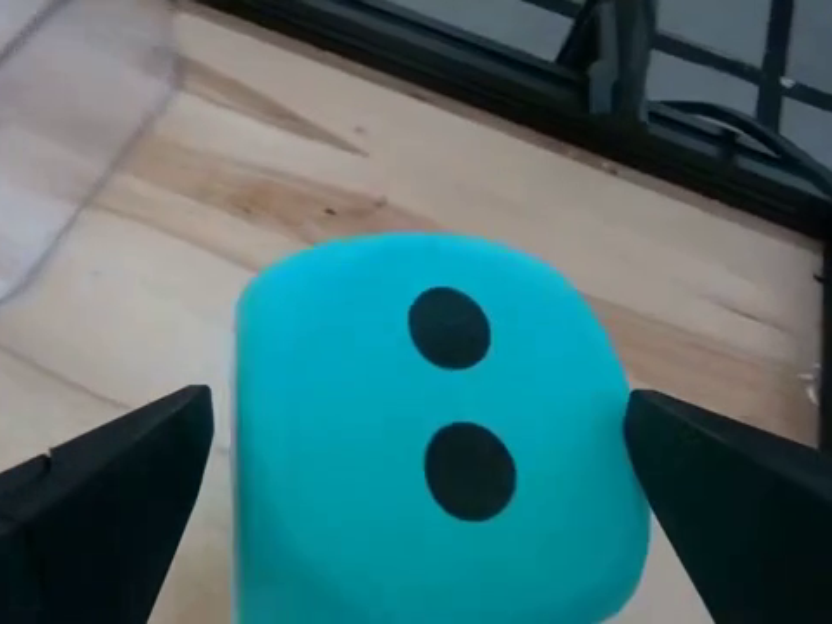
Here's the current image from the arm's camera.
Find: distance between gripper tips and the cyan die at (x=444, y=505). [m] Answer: 0.018 metres
